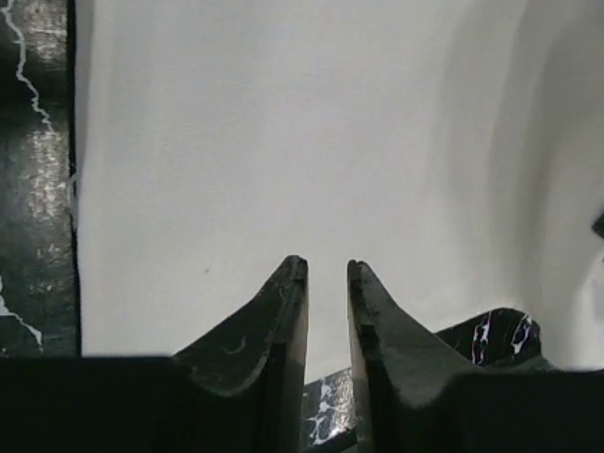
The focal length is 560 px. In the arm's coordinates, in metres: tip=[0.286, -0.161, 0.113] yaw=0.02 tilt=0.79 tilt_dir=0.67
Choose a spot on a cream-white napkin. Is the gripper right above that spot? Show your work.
Cream-white napkin: pixel (327, 91)
Going straight down, the gripper lands at: (170, 160)
Gap right in the picture ~ 0.077 m
Gap up in the picture ~ 0.017 m
Picture right, in the arm's axes = (cos(yaw), sin(yaw)) = (cos(0.02), sin(0.02)) = (1.000, 0.020)
Picture up, in the arm's axes = (-sin(yaw), cos(yaw)) = (-0.020, 1.000)
Move = gap right * picture right + gap up * picture up = 0.077 * (1.000, 0.020) + 0.017 * (-0.020, 1.000) = (0.077, 0.019) m
New position = tip + move = (0.286, -0.161) + (0.077, 0.019) = (0.363, -0.142) m
Length of the move = sqrt(0.077**2 + 0.019**2) = 0.079 m
Lined up (within 0.02 m)? 0.079 >= 0.02, so no
